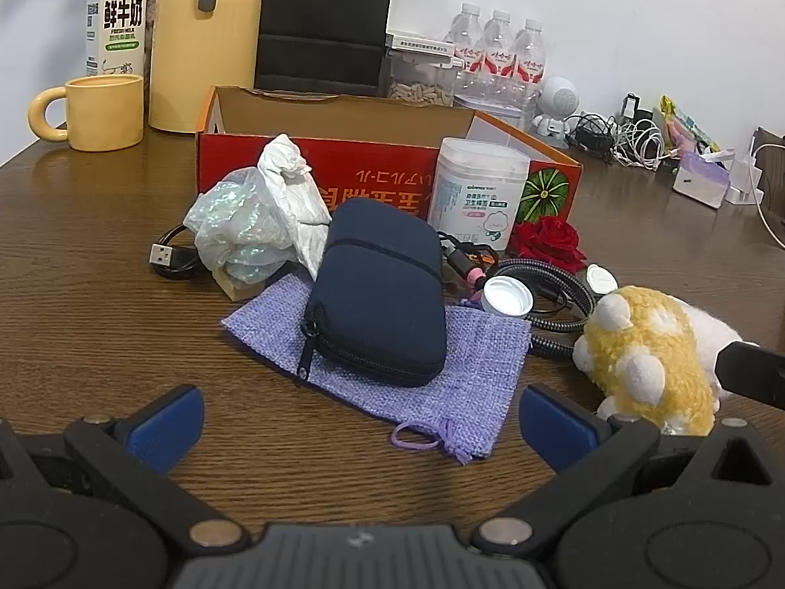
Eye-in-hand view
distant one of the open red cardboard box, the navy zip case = the open red cardboard box
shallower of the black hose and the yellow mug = the black hose
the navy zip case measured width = 7.0 cm
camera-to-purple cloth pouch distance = 23.0 cm
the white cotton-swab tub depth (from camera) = 34.6 cm
